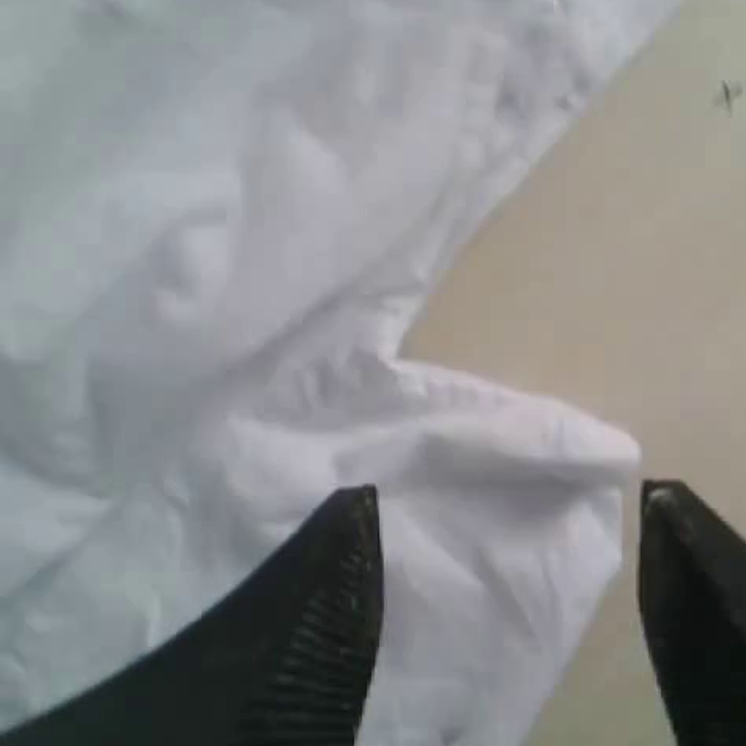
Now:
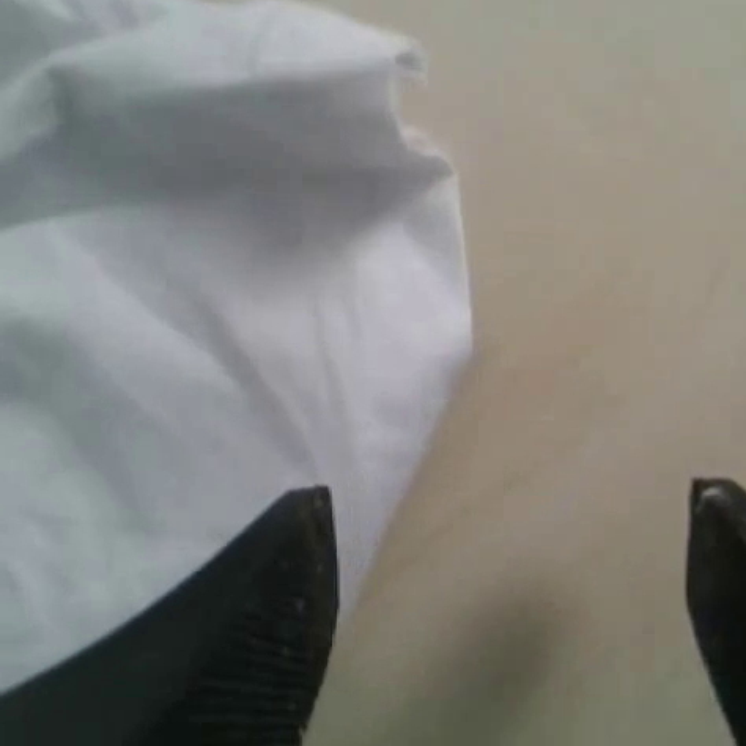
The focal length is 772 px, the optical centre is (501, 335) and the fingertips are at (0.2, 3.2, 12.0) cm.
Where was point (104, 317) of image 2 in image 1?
[415, 554]
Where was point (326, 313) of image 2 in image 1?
[547, 554]
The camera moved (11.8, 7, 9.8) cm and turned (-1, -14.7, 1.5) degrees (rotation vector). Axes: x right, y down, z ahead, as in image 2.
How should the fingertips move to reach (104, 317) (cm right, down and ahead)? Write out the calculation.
Same point in image 1: (415, 554)
Lens distortion: small
With the camera's turn undone = (415, 554) rotated by (1, 14.7, -1.5) degrees = (620, 540)
Disparity in x = 620 - 104 = 516 px
Pixels from centre = 620 - 501 = 119 px
Depth = (focal length * move right - pixels from centre * move ahead) / disparity = (772 * 11.8 - 119 * 9.8) / 516 = (9109.6 - 1166.2) / 516 = 7943.4 / 516 = 15.4 cm
Right of the camera = (x - centre x) * depth / focal length = (104 - 501) * 15.4 / 772 = -7.9 cm
Down from the camera = (y - centre y) * depth / focal length = (317 - 335) * 15.4 / 772 = -0.4 cm
Offset = (right, down, depth) - fingertips = (-7.9, -0.4, 15.4) - (0.2, 3.2, 12.0) = (-8.1, -3.6, 3.4) cm
Would the fingertips close on that exact spot? no
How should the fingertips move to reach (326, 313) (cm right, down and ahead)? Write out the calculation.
Same point in image 1: (547, 554)
Lens distortion: small
With the camera's turn undone = (547, 554) rotated by (1, 14.7, -1.5) degrees = (759, 546)
Disparity in x = 759 - 326 = 433 px
Pixels from centre = 759 - 501 = 258 px
Depth = (focal length * move right - pixels from centre * move ahead) / disparity = (772 * 11.8 - 258 * 9.8) / 433 = (9109.6 - 2528.4) / 433 = 6581.2 / 433 = 15.2 cm
Right of the camera = (x - centre x) * depth / focal length = (326 - 501) * 15.2 / 772 = -3.4 cm
Down from the camera = (y - centre y) * depth / focal length = (313 - 335) * 15.2 / 772 = -0.4 cm
Offset = (right, down, depth) - fingertips = (-3.4, -0.4, 15.2) - (0.2, 3.2, 12.0) = (-3.6, -3.6, 3.2) cm
Would the fingertips close on that exact spot? no
